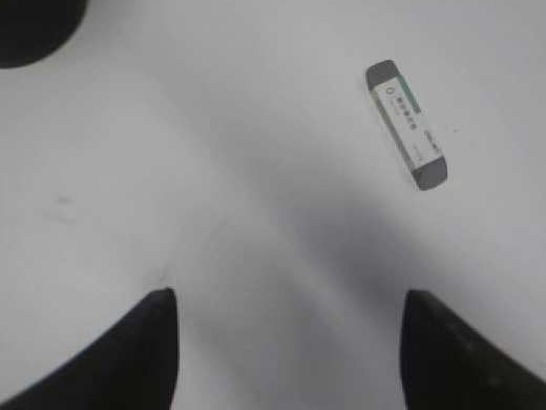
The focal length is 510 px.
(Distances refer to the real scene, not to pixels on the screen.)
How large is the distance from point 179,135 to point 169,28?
0.181 ft

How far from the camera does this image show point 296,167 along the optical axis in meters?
0.249

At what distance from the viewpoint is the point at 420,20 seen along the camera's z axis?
26.1cm

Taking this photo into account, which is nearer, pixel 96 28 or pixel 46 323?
pixel 46 323

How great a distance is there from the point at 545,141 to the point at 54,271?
0.243m

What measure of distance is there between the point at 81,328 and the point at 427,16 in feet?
0.741

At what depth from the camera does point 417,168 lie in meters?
0.239

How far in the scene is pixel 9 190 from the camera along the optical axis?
0.800 feet

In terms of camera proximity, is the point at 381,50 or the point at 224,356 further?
the point at 381,50

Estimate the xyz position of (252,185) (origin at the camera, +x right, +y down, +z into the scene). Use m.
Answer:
(-0.010, -0.009, 0.248)

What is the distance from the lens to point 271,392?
23.5 cm

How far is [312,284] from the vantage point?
24.2 cm

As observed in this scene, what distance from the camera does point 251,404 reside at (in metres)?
0.234

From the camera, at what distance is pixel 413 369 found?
0.111m

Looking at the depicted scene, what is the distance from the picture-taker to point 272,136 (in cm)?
25.1

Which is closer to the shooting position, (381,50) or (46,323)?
(46,323)

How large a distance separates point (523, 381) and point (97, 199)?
0.206 metres

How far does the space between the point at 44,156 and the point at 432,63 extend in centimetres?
19.5

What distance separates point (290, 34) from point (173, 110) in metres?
0.070

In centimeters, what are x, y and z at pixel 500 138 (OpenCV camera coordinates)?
(11.2, -3.3, 25.4)

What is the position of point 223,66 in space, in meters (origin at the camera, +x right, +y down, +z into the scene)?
(-0.025, -0.069, 0.255)
